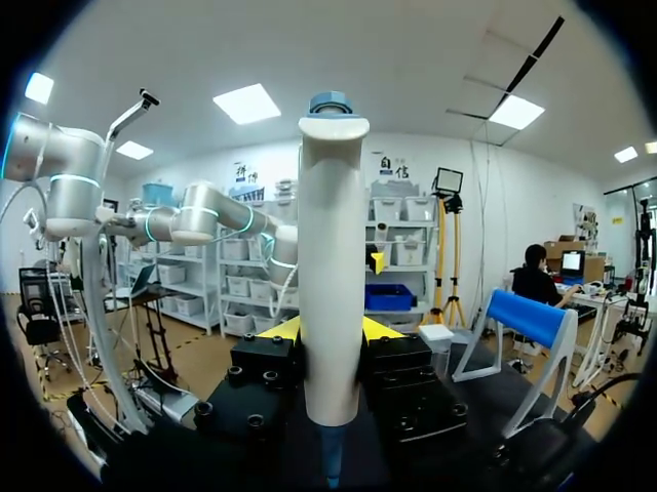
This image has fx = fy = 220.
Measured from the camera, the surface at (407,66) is 1.30 metres away.
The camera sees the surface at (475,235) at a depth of 2.32 metres.
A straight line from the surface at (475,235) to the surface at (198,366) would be 3.41 metres long.
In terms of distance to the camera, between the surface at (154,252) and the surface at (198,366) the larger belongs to the surface at (154,252).
